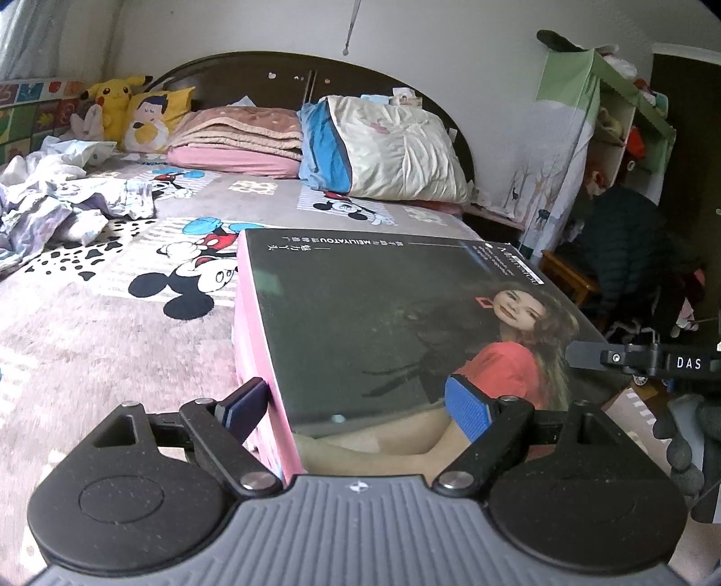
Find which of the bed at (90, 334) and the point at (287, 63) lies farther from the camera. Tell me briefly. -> The point at (287, 63) is further away.
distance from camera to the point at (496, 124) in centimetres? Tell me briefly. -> Estimated at 169.9 cm.
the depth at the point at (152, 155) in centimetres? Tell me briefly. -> Maybe 118.9 cm.
